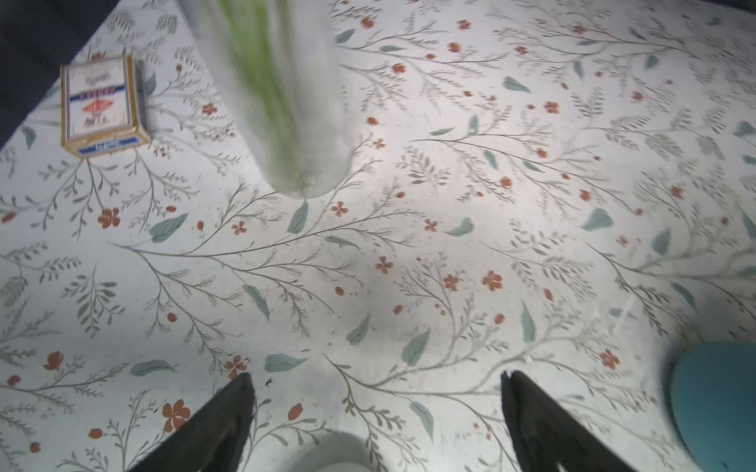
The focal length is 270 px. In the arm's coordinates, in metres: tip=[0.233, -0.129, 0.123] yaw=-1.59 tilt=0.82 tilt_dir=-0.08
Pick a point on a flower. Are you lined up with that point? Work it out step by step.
Flower: at (177, 413)
Where the gripper would land if it went straight down: (366, 363)
Offset right in the picture ≈ -0.131 m
Offset up in the picture ≈ -0.029 m
Picture right, in the arm's axes = (cos(yaw), sin(yaw)) = (cos(-1.59), sin(-1.59)) = (-0.019, -1.000)
Picture up, in the arm's axes = (-sin(yaw), cos(yaw)) = (1.000, -0.019)
Move = offset right × picture right + offset up × picture up = -0.131 × (-0.019, -1.000) + (-0.029) × (1.000, -0.019) = (-0.027, 0.132) m
Target = tip + move = (0.233, -0.129) + (-0.027, 0.132) = (0.206, 0.003) m
Length of the move = √((-0.027)² + 0.132²) = 0.135 m
Lined up (within 0.02 m)? 0.135 ≥ 0.02, so no
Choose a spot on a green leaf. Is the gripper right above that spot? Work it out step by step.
Green leaf: at (161, 231)
Where the gripper would land if it went straight down: (366, 363)
Offset right in the picture ≈ -0.173 m
Offset up in the picture ≈ 0.098 m
Picture right, in the arm's axes = (cos(yaw), sin(yaw)) = (cos(-1.59), sin(-1.59)) = (-0.019, -1.000)
Picture up, in the arm's axes = (-sin(yaw), cos(yaw)) = (1.000, -0.019)
Move = offset right × picture right + offset up × picture up = -0.173 × (-0.019, -1.000) + 0.098 × (1.000, -0.019) = (0.101, 0.171) m
Target = tip + move = (0.233, -0.129) + (0.101, 0.171) = (0.334, 0.042) m
Length of the move = √(0.101² + 0.171²) = 0.199 m
Lined up (within 0.02 m)? 0.199 ≥ 0.02, so no
